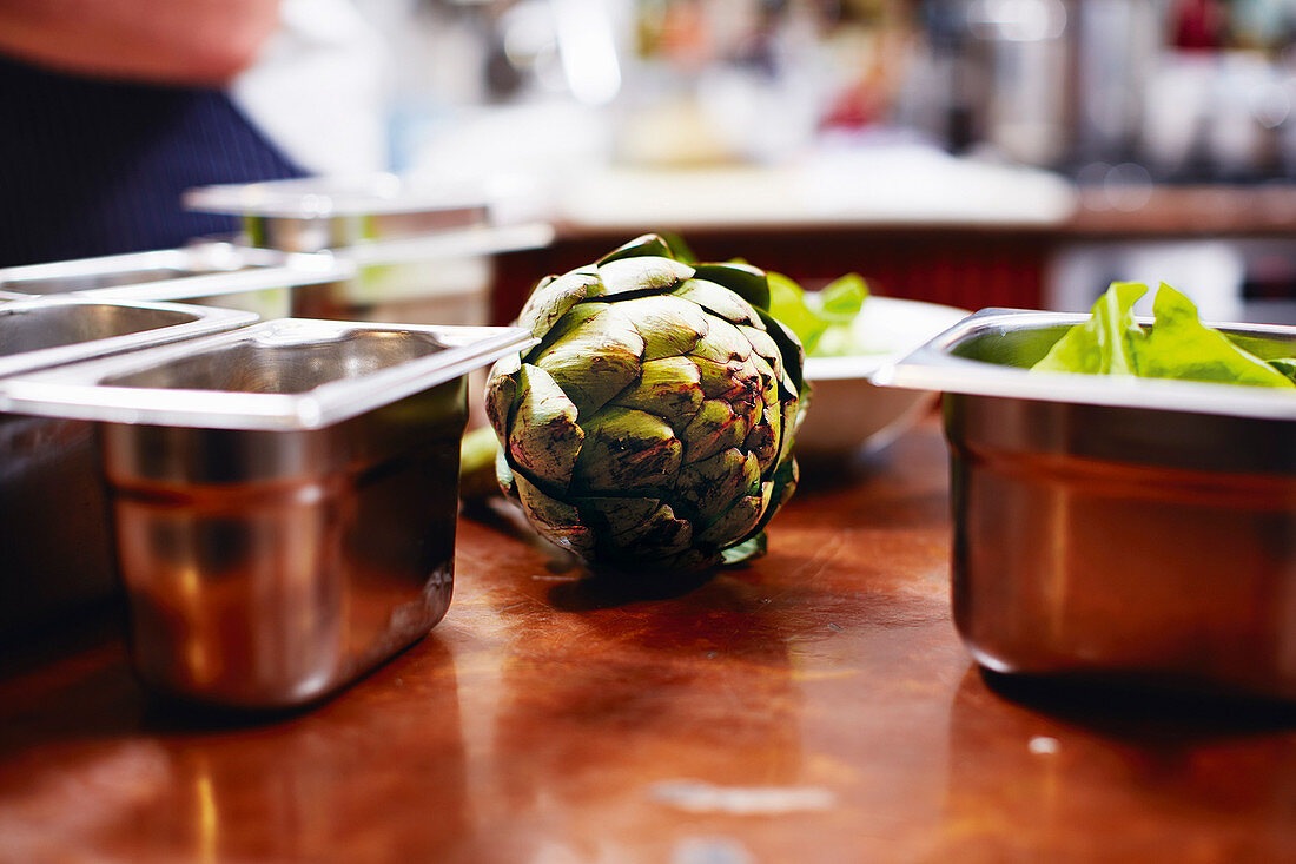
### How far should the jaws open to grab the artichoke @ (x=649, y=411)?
Close to 4.0 inches.

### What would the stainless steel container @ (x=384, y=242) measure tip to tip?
6.6 inches or so.

